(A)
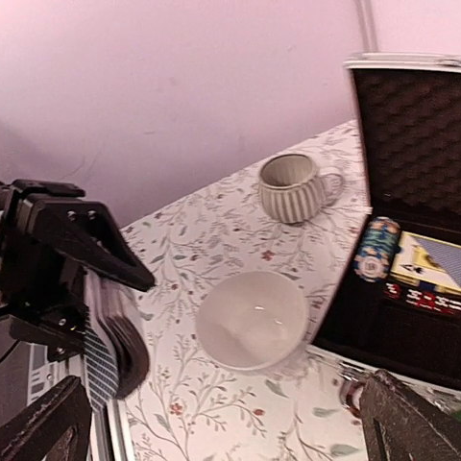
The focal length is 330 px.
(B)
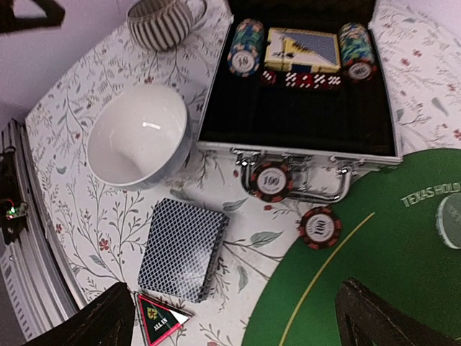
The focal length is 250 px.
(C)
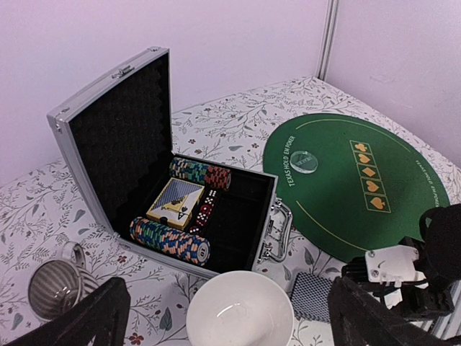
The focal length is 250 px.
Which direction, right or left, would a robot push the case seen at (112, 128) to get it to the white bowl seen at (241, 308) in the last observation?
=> right
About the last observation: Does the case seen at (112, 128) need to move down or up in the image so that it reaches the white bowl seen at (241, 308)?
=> down
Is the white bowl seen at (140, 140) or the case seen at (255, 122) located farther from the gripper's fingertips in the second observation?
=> white bowl
